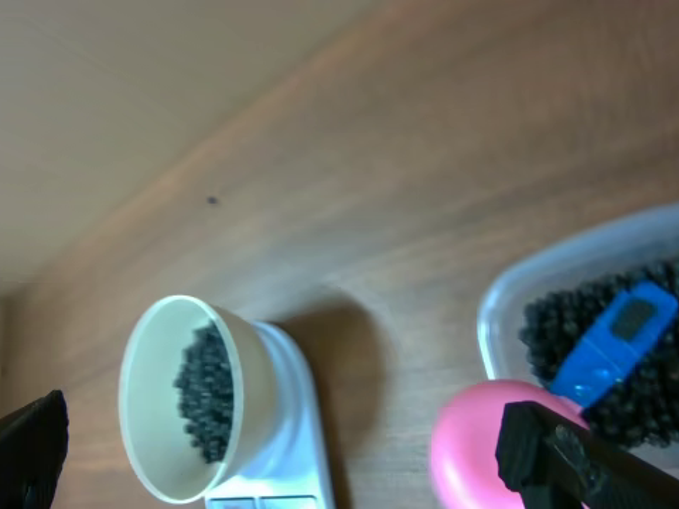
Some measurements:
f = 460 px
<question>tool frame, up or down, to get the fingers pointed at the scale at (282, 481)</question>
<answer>Go down.</answer>
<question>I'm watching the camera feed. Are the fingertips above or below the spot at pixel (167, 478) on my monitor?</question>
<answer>The fingertips appear above the spot at pixel (167, 478) in the picture.</answer>
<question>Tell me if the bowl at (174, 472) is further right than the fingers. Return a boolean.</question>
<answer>false</answer>
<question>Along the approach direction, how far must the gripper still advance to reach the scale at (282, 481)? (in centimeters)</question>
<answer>20.4 centimeters in the pointing direction.</answer>
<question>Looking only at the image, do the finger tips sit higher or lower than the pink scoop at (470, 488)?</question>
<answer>The finger tips are higher in the image.</answer>
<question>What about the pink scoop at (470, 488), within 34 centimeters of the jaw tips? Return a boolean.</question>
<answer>true</answer>
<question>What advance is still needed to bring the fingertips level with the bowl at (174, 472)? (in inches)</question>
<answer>That'd be 8.4 inches.</answer>
